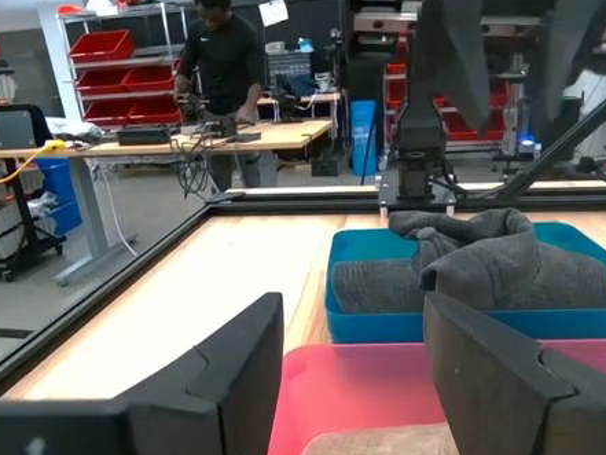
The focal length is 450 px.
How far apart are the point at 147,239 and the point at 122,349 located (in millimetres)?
2886

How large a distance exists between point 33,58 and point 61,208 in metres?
2.11

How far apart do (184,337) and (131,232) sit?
3.09 m

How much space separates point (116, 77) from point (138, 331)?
511.6 cm

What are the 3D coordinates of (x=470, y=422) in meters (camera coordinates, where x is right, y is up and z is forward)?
(0.031, -0.036, 0.080)

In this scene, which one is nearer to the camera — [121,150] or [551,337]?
[551,337]

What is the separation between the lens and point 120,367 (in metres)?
0.42

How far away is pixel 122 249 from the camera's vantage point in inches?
122.70

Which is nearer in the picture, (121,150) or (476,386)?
(476,386)

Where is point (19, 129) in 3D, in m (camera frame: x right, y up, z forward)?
(-1.579, 0.544, 2.520)

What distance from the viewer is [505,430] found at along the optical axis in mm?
68

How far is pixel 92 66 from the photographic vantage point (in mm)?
4886

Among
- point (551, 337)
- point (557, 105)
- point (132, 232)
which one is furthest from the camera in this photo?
point (132, 232)

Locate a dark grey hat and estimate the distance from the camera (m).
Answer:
(492, 261), 0.335 m

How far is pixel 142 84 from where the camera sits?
4.75 meters

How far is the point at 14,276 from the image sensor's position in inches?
114.10

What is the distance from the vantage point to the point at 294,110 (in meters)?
3.38

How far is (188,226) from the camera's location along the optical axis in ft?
2.47
